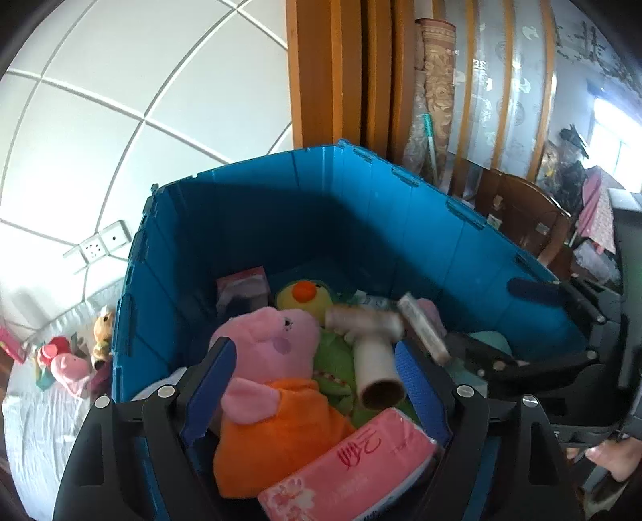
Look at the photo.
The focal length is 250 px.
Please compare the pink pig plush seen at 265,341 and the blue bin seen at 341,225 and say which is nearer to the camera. That's the pink pig plush.
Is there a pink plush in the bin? Yes, a pink pig plush.
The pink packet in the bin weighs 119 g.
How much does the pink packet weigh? 119 g
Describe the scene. A black gripper with blue pads reaches into a blue bin holding a pink pig plush in orange clothing, a pink packet and other items. Behind it are a white tiled surface with sockets, wooden slats and a wooden chair. A few small toys lie on a pale cover to the left.
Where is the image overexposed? At the window, upper right.
